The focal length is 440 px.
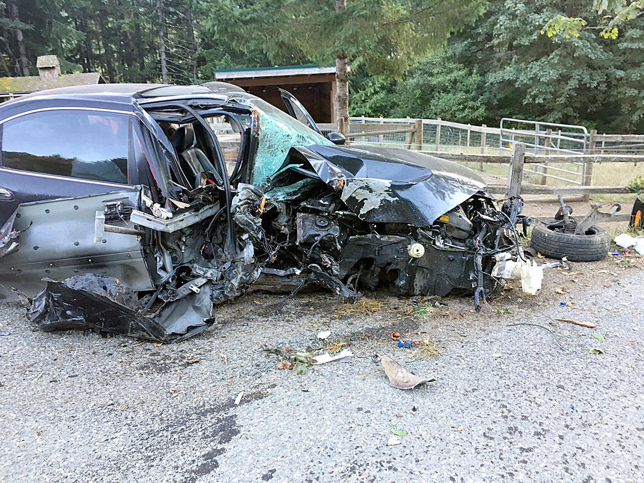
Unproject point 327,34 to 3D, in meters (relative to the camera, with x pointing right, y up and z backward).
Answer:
(0.10, 3.89, -8.29)

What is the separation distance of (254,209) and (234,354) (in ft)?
3.71

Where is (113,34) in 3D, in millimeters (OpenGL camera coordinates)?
(-15485, 15373, -32750)

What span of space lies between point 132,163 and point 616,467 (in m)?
3.71

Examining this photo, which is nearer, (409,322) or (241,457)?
(241,457)

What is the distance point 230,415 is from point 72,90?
3198 mm

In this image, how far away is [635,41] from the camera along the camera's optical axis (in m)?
19.3

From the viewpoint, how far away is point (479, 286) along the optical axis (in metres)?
3.85

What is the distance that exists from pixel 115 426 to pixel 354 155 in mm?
2698

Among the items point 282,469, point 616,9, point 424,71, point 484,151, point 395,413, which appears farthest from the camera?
point 424,71

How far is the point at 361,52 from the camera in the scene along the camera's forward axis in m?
9.20

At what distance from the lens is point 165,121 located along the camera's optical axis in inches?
148

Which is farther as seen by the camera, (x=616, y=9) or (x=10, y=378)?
(x=616, y=9)

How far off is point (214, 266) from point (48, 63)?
15.8 metres

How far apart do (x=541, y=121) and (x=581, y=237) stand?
813 inches

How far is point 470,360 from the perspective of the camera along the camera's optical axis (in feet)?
10.5

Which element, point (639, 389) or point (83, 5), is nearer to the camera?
point (639, 389)

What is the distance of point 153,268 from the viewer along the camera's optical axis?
3.53 m

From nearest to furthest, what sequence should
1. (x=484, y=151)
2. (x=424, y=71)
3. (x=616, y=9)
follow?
(x=616, y=9), (x=484, y=151), (x=424, y=71)

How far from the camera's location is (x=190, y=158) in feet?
14.0

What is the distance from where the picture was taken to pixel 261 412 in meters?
2.66

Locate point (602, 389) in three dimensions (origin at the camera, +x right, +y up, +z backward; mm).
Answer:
(1827, -960, -2861)

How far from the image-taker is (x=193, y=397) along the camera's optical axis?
2.83 meters
